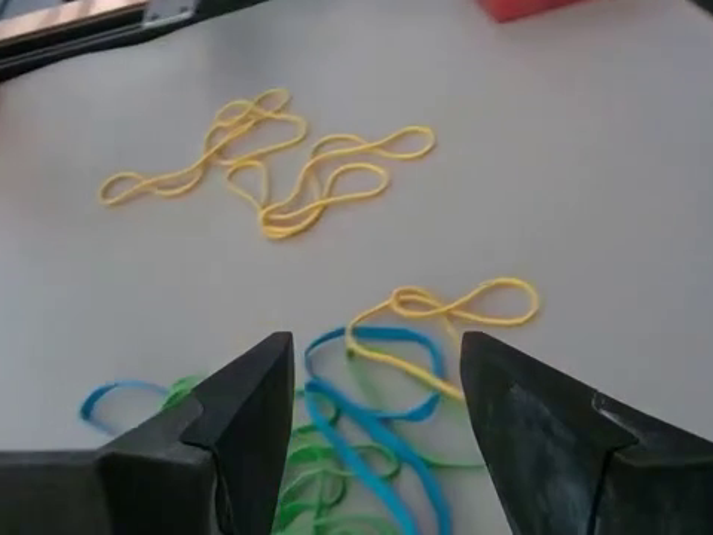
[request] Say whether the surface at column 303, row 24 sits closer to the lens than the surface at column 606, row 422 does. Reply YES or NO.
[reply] NO
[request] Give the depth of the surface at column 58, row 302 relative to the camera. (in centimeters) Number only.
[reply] 28.0
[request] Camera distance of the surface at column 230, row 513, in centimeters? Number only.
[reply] 6.3
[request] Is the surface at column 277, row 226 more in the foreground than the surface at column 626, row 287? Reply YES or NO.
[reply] NO
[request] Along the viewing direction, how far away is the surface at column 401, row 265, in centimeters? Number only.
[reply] 26.2
